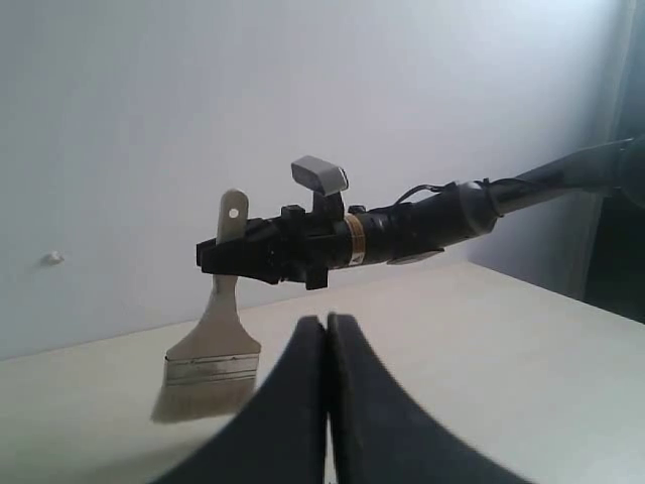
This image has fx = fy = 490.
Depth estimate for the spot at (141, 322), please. Roughly 28.8 in.
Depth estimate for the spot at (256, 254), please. Roughly 16.4 in.
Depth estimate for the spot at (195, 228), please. Roughly 29.4 in.
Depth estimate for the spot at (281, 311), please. Roughly 32.1 in.
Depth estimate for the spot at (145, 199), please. Roughly 27.6 in.
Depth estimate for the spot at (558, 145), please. Roughly 47.4 in.
